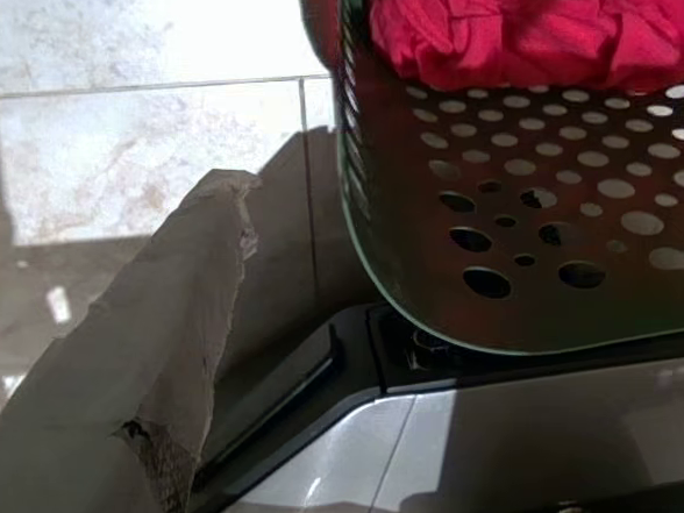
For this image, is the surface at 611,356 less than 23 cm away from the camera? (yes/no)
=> No.
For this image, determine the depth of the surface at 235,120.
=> 54.7 cm.
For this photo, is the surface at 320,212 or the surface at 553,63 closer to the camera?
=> The surface at 553,63.
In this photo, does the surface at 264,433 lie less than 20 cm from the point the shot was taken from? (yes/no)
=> No.
